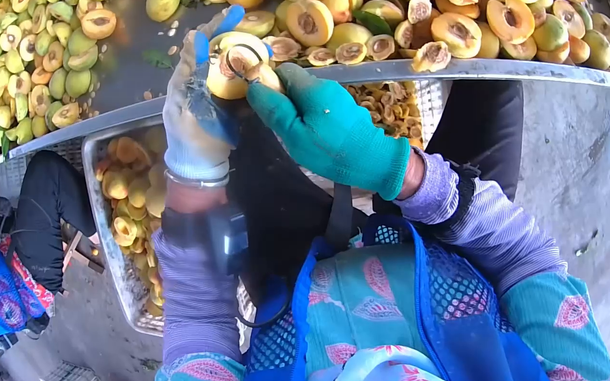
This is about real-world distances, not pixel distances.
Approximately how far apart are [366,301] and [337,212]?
0.585ft

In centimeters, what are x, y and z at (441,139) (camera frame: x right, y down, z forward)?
(21.5, -7.9, 42.6)

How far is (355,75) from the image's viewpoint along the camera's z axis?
0.292 metres

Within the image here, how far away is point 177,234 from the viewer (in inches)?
10.47

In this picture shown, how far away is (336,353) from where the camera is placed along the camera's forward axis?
0.200 meters

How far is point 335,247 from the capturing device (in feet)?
1.138

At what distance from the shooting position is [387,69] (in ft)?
0.931

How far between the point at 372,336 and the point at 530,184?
0.807 m

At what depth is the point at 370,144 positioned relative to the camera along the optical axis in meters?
0.210

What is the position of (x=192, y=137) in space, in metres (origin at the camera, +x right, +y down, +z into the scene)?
(-0.087, -0.041, 0.216)

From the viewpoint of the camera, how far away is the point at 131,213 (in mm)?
581

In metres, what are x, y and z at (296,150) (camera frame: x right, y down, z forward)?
(-0.006, -0.029, 0.216)

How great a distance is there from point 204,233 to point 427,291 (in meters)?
0.195

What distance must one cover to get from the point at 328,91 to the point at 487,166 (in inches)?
11.66

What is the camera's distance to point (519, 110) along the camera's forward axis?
0.355 m

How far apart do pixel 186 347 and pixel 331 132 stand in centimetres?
25.2

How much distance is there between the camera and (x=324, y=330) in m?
0.217
